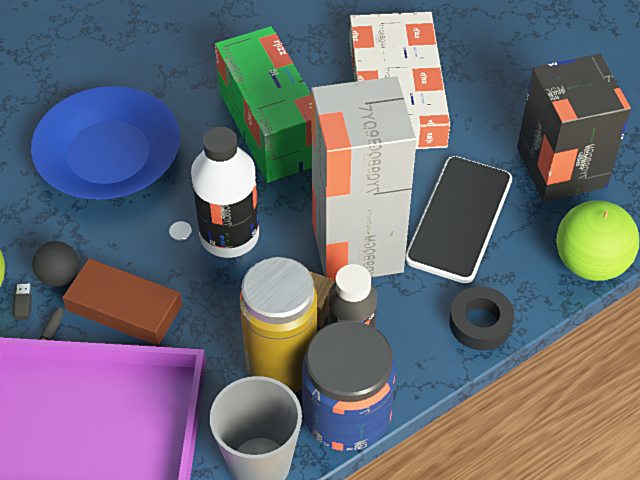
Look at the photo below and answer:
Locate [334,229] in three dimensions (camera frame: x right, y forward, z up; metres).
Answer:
(0.013, 1.095, 0.009)

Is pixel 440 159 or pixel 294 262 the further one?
pixel 440 159

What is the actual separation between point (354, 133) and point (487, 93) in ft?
1.090

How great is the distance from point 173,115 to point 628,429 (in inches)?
39.29

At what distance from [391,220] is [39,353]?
0.337 meters

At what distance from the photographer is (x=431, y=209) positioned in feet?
3.954

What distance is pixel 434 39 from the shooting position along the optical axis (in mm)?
1300

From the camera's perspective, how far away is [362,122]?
102.4 centimetres

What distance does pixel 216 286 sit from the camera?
116.2 cm

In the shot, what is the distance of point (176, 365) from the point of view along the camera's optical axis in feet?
3.630

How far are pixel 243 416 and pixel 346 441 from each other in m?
0.090

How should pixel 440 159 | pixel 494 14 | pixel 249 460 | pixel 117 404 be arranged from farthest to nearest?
1. pixel 494 14
2. pixel 440 159
3. pixel 117 404
4. pixel 249 460

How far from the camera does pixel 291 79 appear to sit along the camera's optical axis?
1.218 m

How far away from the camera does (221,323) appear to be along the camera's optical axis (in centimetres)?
113.8

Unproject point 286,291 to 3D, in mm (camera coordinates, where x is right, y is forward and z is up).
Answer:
(-27, 1001, -42)

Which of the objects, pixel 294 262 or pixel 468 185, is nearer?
pixel 294 262

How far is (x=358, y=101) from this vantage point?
1038mm
